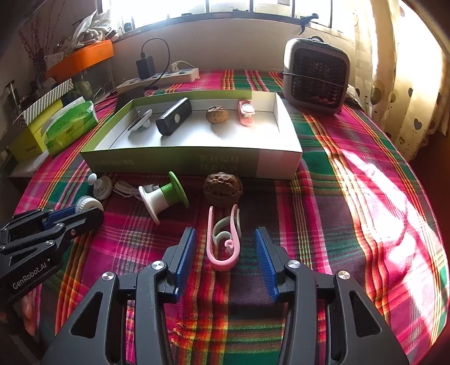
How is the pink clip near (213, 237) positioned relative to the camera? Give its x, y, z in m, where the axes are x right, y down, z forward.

(-0.007, 0.034, 0.116)

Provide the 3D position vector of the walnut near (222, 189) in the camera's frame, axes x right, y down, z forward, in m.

(-0.001, 0.001, 0.127)

